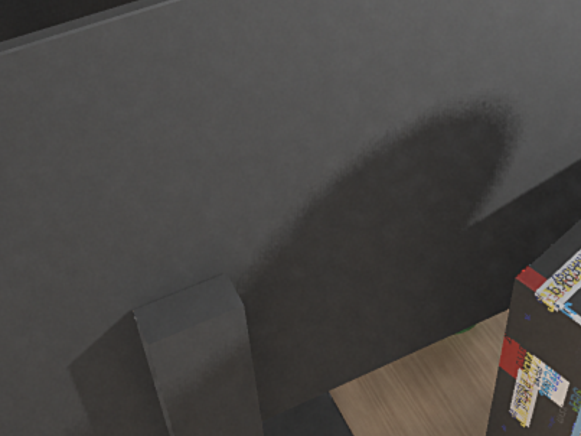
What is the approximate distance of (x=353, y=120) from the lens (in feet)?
1.71

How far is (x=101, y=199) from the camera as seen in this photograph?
19.00 inches

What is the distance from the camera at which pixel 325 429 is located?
79.6 cm

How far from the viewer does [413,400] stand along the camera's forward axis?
0.82m

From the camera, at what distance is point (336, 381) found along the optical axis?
707 mm

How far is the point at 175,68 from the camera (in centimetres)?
44.5

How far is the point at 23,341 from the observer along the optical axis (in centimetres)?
53.0

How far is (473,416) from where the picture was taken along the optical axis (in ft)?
2.64
